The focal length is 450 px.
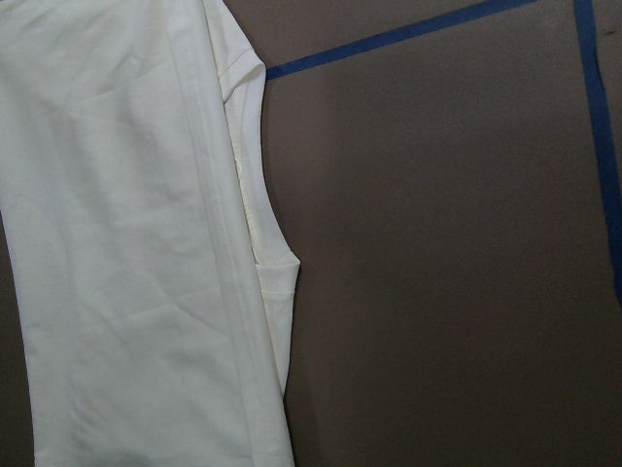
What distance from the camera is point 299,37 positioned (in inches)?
13.87

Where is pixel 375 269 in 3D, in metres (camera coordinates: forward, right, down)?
(0.319, 0.045, 0.026)

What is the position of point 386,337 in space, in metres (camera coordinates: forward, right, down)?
(0.313, 0.052, 0.073)

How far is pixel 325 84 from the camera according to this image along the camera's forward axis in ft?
1.123

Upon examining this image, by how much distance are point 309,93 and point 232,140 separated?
0.074 metres

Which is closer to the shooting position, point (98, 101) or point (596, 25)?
point (596, 25)

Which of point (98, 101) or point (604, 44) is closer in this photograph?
point (604, 44)

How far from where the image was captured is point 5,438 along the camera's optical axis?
0.467 meters

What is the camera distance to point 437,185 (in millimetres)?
305

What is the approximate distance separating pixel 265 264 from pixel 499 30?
23.1 cm

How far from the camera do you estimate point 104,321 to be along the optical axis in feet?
1.371

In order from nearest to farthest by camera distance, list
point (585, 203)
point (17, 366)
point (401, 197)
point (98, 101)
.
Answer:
point (585, 203) → point (401, 197) → point (98, 101) → point (17, 366)

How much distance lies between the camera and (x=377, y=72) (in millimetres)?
326

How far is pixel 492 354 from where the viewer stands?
28.5 centimetres

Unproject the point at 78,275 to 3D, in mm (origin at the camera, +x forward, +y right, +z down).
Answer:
(437, -227, 43)

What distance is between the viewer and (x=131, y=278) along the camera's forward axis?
408 mm

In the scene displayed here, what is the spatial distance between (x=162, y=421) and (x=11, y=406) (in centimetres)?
20.5

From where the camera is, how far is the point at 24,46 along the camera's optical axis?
476 mm

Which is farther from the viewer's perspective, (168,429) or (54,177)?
(54,177)

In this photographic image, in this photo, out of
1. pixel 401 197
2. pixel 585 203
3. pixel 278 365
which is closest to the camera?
pixel 585 203

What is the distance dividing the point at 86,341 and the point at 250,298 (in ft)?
0.615

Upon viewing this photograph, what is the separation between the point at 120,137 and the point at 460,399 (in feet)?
1.187

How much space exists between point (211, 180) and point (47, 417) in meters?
0.296
